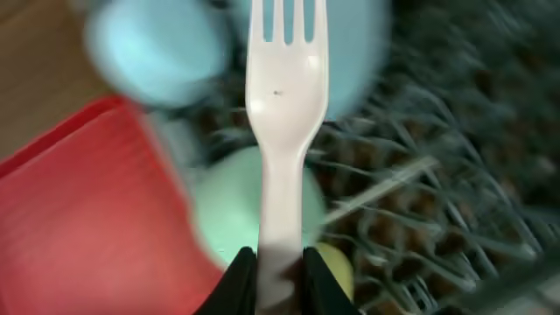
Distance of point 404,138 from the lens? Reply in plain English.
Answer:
322 millimeters or so.
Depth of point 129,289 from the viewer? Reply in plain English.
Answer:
Roughly 344 millimeters from the viewpoint.
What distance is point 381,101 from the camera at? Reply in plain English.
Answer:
The depth is 327 millimeters.
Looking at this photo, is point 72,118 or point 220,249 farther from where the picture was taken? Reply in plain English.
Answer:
Point 72,118 is deeper.
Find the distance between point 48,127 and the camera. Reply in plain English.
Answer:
Roughly 377 millimeters.
